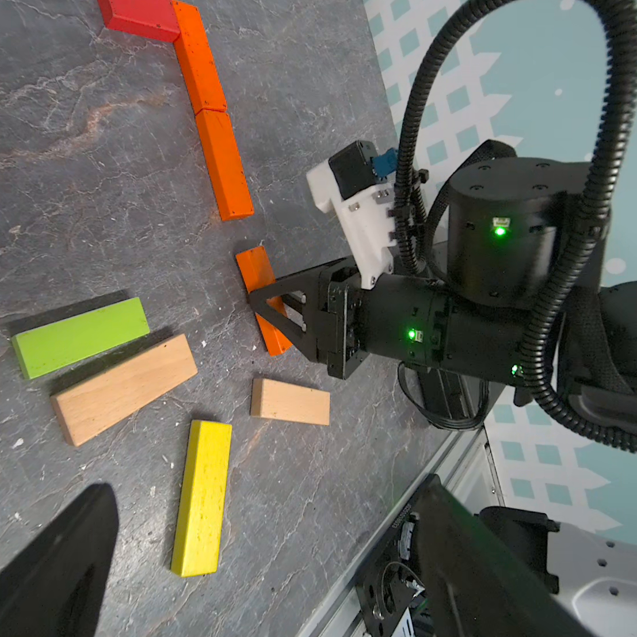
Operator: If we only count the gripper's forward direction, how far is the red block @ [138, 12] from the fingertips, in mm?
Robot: 295
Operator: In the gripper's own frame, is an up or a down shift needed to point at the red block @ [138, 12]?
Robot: up
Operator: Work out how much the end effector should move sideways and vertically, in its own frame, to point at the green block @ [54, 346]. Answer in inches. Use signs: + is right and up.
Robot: (-4.7, -1.5)
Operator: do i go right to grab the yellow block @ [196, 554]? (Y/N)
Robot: N
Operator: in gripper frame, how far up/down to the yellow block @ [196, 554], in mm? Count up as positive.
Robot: -171
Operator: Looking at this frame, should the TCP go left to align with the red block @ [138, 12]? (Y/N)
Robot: Y
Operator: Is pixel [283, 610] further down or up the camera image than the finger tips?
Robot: down
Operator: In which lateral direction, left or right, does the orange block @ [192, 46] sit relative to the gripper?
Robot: left
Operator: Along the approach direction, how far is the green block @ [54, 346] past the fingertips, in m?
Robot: 0.119
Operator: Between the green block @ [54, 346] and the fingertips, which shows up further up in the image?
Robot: the green block @ [54, 346]
